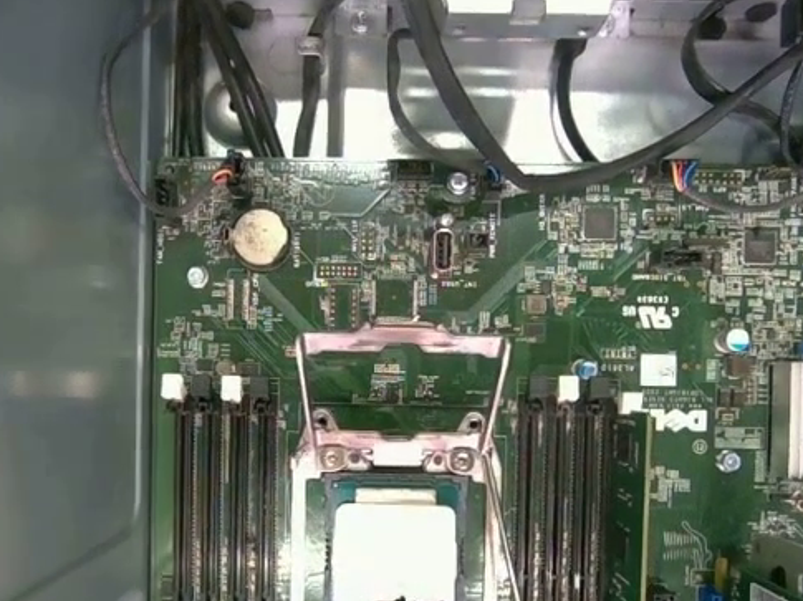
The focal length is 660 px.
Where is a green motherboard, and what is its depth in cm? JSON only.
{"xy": [596, 336], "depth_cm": 23.9}
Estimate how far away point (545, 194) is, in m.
0.239
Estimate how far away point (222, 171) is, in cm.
22.0
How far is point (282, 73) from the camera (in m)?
0.257
